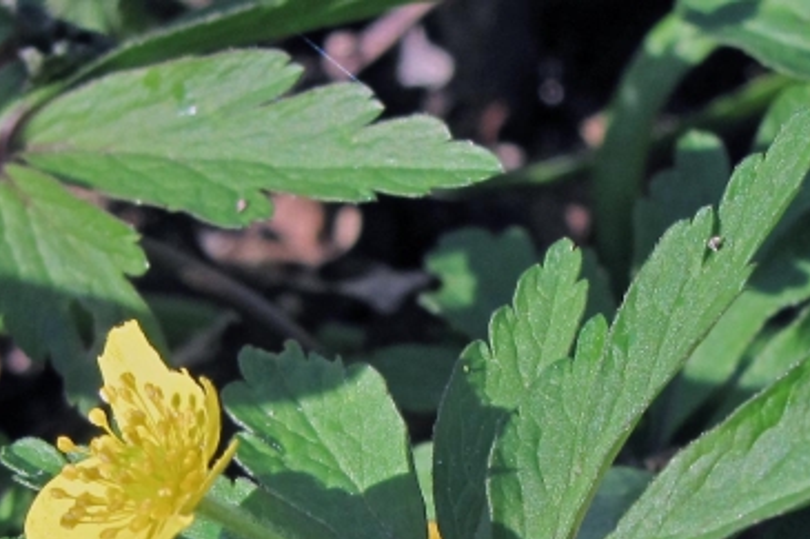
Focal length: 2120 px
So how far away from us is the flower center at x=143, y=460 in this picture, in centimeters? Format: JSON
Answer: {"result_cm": 12.5}
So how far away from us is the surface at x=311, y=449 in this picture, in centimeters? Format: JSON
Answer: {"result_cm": 13.5}
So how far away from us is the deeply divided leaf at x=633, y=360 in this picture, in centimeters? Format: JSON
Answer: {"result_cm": 12.3}
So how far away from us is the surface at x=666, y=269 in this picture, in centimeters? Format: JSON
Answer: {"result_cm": 12.5}
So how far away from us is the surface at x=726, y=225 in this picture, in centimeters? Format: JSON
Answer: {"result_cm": 12.3}
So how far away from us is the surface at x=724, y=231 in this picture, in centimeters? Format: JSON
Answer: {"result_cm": 12.3}
